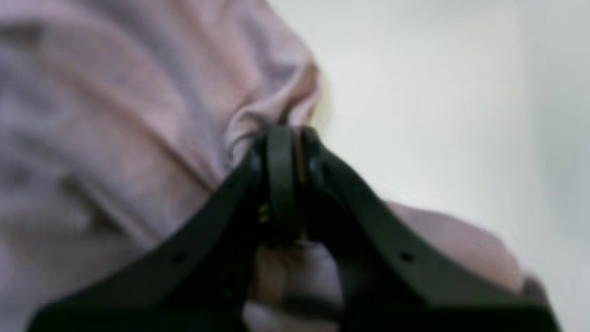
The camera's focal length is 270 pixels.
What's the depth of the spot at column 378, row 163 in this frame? 0.119 m
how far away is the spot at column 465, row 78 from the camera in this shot 0.125 m
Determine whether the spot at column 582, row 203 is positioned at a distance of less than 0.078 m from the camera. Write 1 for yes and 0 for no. 0
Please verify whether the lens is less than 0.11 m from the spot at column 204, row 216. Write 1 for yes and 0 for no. 1
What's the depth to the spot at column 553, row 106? 0.133 m
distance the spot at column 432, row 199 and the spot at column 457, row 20 0.084 m
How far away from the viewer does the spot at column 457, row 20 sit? 0.124 m
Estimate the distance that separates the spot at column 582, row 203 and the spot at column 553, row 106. 0.053 m
